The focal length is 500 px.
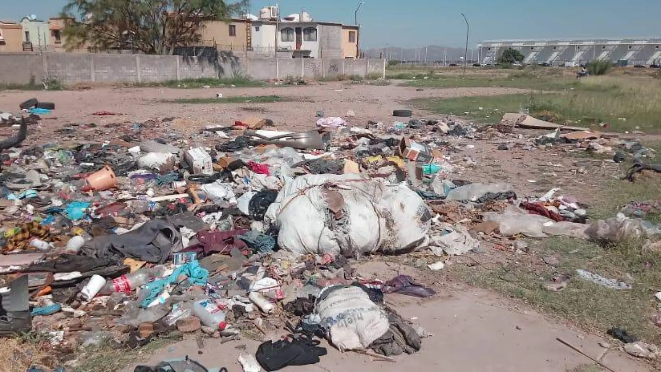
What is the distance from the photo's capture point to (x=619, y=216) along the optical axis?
5180 mm

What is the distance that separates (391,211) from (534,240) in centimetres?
163

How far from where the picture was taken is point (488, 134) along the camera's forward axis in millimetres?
11867

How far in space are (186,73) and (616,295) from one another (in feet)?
88.2

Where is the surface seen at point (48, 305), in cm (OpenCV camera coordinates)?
(-209, 88, 367)

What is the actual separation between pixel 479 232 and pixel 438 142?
5.58 m

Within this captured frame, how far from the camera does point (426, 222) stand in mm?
4770

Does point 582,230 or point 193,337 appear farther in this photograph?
point 582,230

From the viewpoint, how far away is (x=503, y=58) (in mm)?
70875

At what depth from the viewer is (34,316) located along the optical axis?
11.6 feet

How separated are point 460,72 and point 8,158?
45.3 meters

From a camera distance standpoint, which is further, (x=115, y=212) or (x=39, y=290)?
(x=115, y=212)

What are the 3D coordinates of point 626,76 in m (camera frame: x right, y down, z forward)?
(20.81, -7.69, 34.91)

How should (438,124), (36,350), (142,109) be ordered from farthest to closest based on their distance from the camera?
(142,109), (438,124), (36,350)

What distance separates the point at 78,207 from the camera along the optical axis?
19.3 feet

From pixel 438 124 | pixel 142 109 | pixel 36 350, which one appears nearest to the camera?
pixel 36 350

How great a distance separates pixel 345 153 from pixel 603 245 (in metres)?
5.26

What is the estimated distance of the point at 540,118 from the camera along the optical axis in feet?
46.1

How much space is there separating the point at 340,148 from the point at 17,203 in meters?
5.61

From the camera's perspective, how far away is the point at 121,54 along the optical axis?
24.9 meters

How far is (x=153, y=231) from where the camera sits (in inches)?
186

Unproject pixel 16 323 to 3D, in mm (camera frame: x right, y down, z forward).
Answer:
(-2061, 900, 3254)

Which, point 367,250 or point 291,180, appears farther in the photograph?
point 291,180
